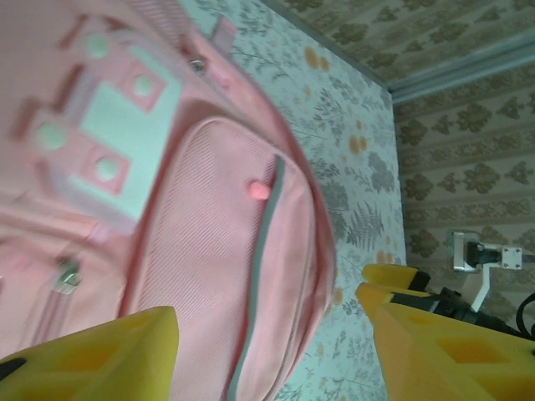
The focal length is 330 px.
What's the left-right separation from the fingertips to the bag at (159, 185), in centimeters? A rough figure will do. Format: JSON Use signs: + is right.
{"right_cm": -8}

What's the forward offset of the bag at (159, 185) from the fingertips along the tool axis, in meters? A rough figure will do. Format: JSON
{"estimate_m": 0.13}

